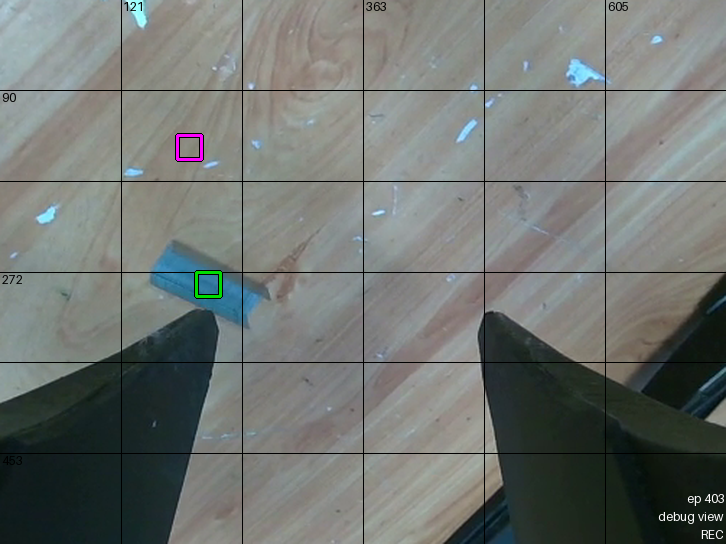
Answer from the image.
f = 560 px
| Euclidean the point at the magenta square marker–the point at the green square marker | 4.4 centimeters |
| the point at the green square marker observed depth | 17.8 centimeters |
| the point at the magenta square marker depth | 15.6 centimeters |
